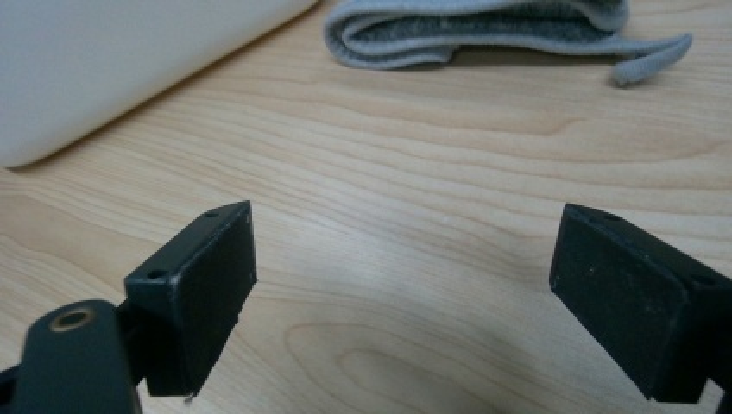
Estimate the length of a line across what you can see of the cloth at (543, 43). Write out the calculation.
Physical size: about 17.0 cm
Opposite edges: (325, 43), (691, 43)
Size in the image = 691 - 325 = 366 px
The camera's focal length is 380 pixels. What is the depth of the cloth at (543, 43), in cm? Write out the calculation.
Depth = focal length * physical size / size in the image = 380 * 17.0 / 366 = 17.7 cm
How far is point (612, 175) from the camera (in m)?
0.15
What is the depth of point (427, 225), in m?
0.15
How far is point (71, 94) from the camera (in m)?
0.20
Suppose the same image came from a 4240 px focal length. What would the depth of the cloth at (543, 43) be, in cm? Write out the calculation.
Depth = focal length * physical size / size in the image = 4240 * 17.0 / 366 = 196.9 cm
